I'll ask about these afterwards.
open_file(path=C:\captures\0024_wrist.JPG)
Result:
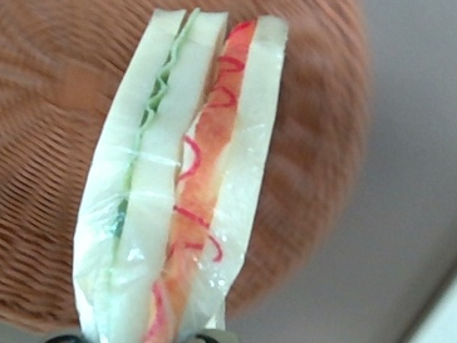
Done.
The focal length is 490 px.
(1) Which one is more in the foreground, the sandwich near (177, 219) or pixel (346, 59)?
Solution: Checking the sandwich near (177, 219) against pixel (346, 59), the one with less depth is the sandwich near (177, 219).
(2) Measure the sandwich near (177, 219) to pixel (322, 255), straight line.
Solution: The direct distance between the sandwich near (177, 219) and pixel (322, 255) works out to 205 millimetres.
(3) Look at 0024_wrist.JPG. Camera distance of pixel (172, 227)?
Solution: The distance from the camera to pixel (172, 227) is 133 millimetres.
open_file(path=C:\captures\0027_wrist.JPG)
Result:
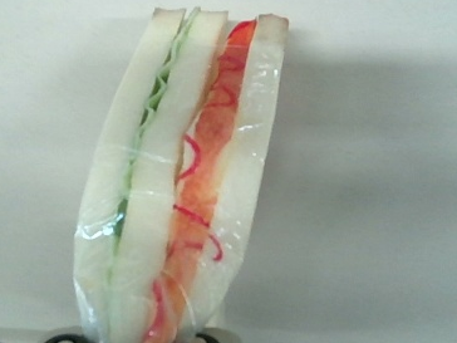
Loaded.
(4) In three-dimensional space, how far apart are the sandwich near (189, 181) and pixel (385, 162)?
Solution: In the real scene, the sandwich near (189, 181) and pixel (385, 162) are separated by 112 millimetres, point to point.
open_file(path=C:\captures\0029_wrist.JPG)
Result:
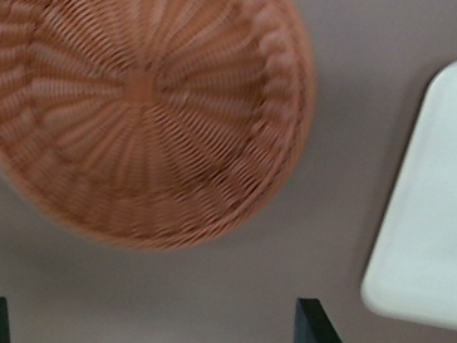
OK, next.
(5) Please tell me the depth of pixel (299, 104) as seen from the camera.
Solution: Along the camera's viewing axis, pixel (299, 104) is 396 millimetres out.
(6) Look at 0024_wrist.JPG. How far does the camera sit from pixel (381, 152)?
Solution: Pixel (381, 152) appears at a camera distance of 293 millimetres.
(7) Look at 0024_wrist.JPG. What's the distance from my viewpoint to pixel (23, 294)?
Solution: Looking through the camera, pixel (23, 294) is about 295 millimetres away.
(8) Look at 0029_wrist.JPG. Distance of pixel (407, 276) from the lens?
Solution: Seen from the camera, pixel (407, 276) lies at a depth of 518 millimetres.
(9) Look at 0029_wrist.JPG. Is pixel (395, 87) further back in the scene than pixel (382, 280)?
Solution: No
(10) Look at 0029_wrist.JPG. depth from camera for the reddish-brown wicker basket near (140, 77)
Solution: The range from the camera to the reddish-brown wicker basket near (140, 77) is 437 millimetres.
